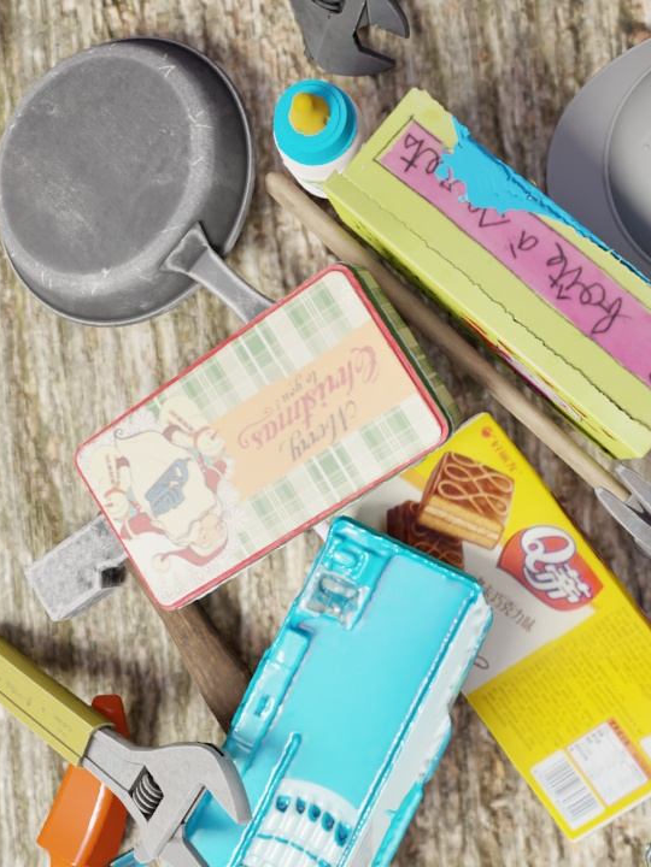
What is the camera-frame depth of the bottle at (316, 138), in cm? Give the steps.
Edges: (317, 79), (317, 197)
Physical size across the line of sight: about 6.7 cm
Apparent size = 197 - 79 = 118 px
Focal length: about 1110 px
Depth = focal length * physical size / apparent size = 1110 * 6.7 / 118 = 63.0 cm
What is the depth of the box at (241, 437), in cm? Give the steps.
Edges: (112, 530), (412, 340)
Physical size across the line of sight: about 19.9 cm
Apparent size = sqrt((412 - 112)^2 + (530 - 340)^2) = 355 px
Depth = focal length * physical size / apparent size = 1110 * 19.9 / 355 = 62.2 cm
